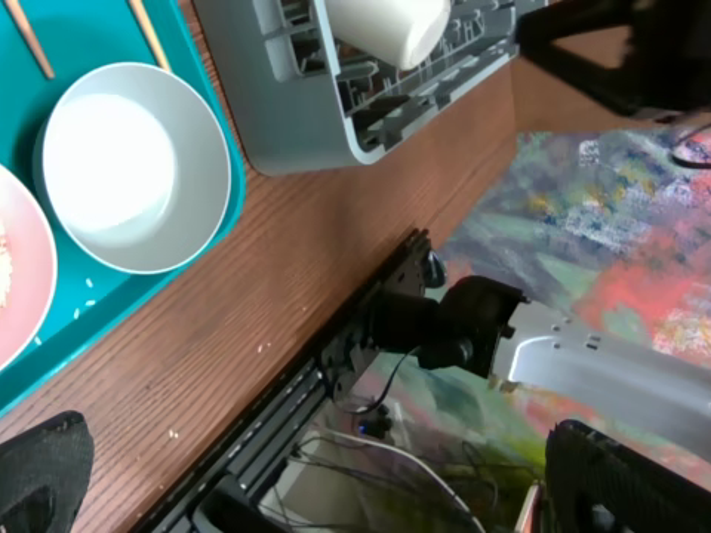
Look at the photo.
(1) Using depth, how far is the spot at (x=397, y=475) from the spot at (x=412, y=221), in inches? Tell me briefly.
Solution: My estimate is 50.3 inches.
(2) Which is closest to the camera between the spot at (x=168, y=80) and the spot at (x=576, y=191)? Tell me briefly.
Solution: The spot at (x=168, y=80) is closer.
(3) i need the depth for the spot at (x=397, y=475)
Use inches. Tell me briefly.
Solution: The spot at (x=397, y=475) sits about 64.5 inches away.
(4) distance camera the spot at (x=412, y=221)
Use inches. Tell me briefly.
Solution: Estimated at 24.4 inches.
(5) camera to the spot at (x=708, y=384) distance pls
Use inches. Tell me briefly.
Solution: It's roughly 14.5 inches from the lens.
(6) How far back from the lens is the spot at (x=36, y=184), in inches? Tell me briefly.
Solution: The camera is 9.7 inches from the spot at (x=36, y=184).
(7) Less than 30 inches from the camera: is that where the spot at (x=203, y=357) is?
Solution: yes
